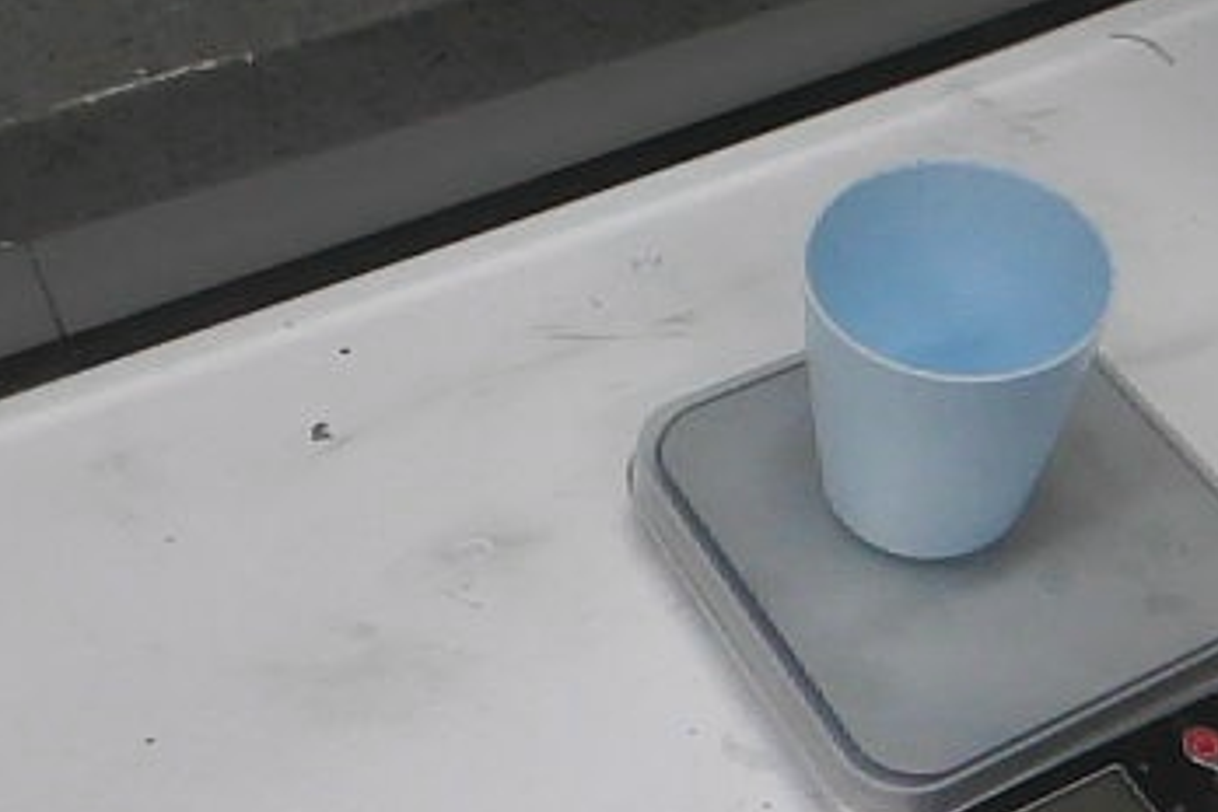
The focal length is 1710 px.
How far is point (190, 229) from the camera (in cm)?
54.0
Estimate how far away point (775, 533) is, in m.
0.465
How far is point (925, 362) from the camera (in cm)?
45.2
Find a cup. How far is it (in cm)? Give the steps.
Pixel: (953, 278)
Endpoints: (959, 162), (959, 554)
Span in pixels = 554 − 162 = 392 px
True span ≈ 9.9 cm
Depth = focal length × true span / span in pixels = 1710 × 9.9 / 392 = 43.2 cm
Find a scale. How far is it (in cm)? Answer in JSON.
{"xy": [1048, 719], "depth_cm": 43.3}
